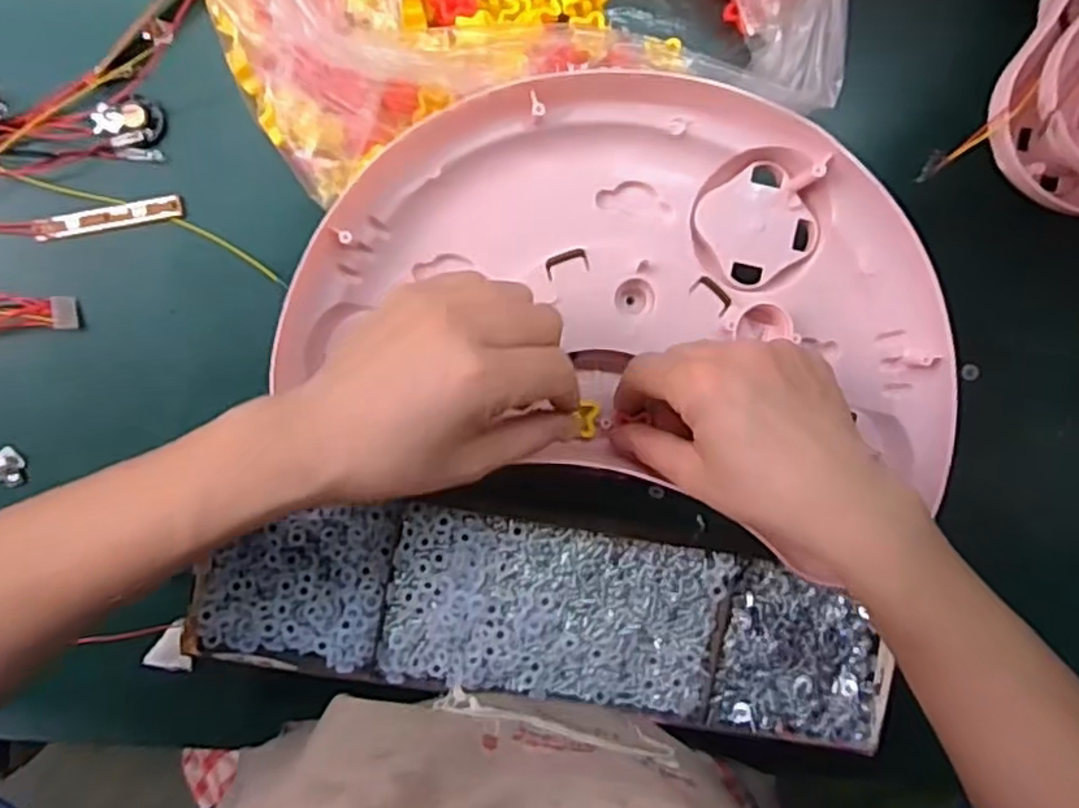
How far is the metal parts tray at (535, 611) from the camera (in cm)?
42.3
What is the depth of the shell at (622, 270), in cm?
39.3
